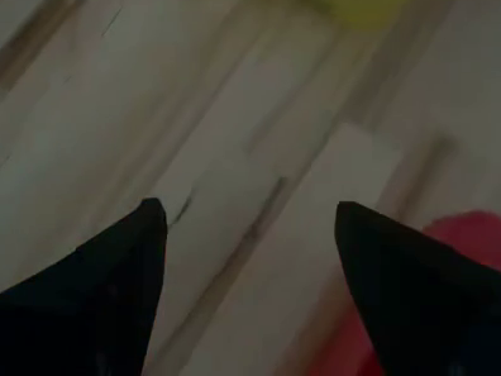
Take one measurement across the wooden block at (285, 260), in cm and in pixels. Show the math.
True span ~ 4.2 cm
Edges: (259, 244), (324, 284)
Span in the image = sqrt((324 - 259)**2 + (284 - 244)**2) = 76 px
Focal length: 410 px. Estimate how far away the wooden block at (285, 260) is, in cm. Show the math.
Depth = focal length * true span / span in the image = 410 * 4.2 / 76 = 22.7 cm
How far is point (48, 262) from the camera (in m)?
0.237
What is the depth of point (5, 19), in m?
0.268
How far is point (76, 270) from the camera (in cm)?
6.7
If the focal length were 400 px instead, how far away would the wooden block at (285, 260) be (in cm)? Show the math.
Depth = focal length * true span / span in the image = 400 * 4.2 / 76 = 22.1 cm
